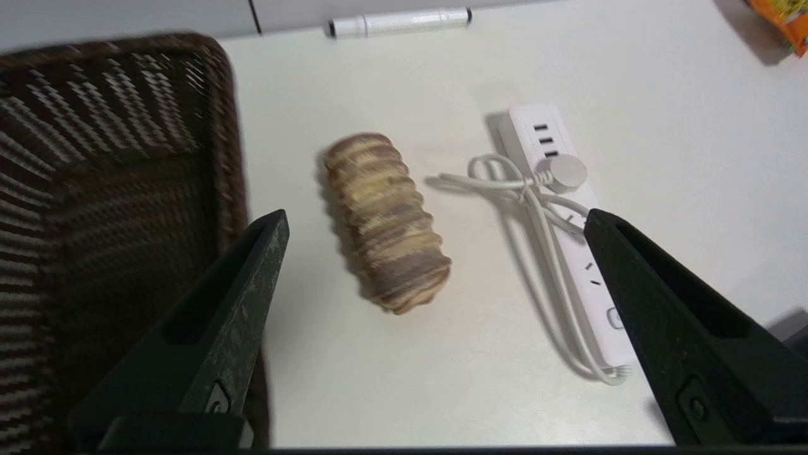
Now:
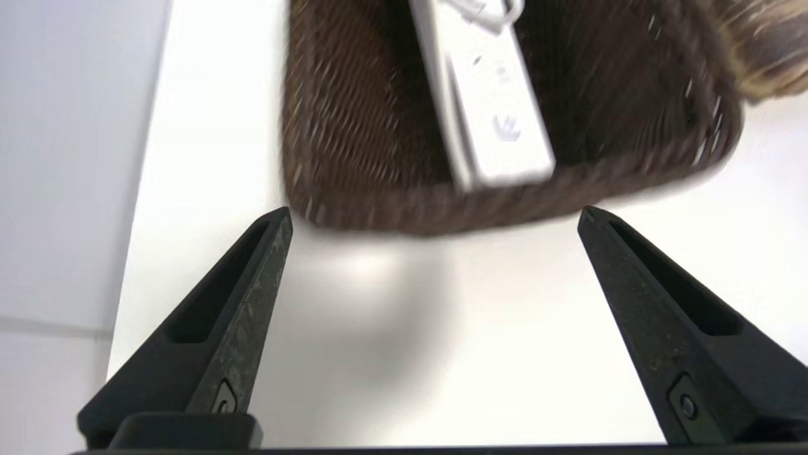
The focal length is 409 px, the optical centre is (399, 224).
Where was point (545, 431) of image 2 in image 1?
out of view
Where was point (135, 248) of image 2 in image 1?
out of view
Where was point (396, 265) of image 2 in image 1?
out of view
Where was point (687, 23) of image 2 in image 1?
hidden
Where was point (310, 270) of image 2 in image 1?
out of view
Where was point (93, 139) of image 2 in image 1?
out of view
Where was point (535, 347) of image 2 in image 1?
out of view
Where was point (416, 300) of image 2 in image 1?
out of view
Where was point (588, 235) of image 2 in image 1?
on the gripper
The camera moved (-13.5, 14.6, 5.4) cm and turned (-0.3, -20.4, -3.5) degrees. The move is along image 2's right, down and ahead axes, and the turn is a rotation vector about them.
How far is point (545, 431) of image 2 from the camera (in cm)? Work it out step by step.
Same point in image 1: out of view, so can't triangulate
Depth ≈ 23.6 cm
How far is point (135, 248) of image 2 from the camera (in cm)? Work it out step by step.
Same point in image 1: out of view, so can't triangulate
Depth ≈ 34.6 cm
